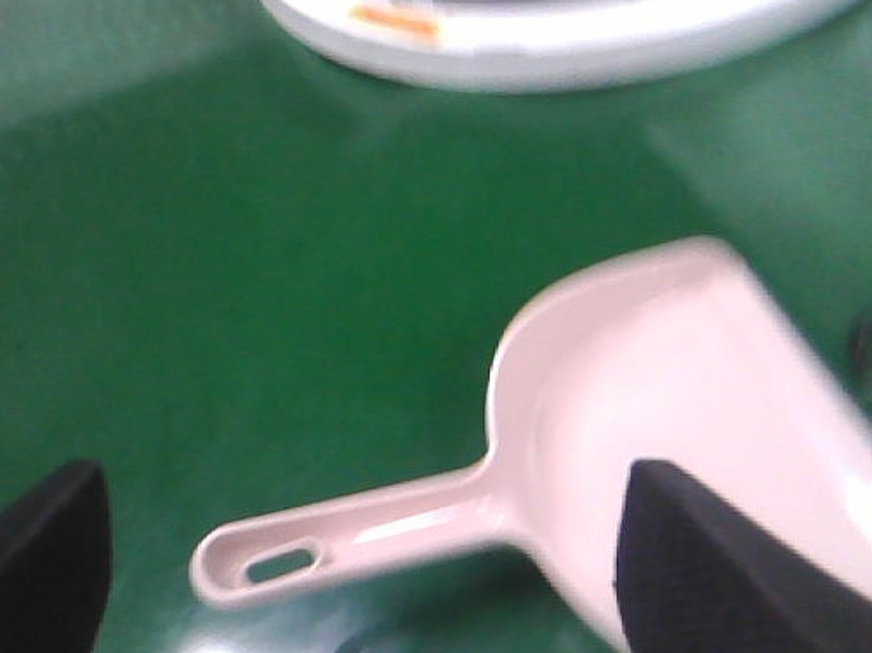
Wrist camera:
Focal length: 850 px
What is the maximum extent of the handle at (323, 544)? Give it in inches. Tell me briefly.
At full length, the handle at (323, 544) measures close to 4.8 inches.
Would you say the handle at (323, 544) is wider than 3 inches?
no
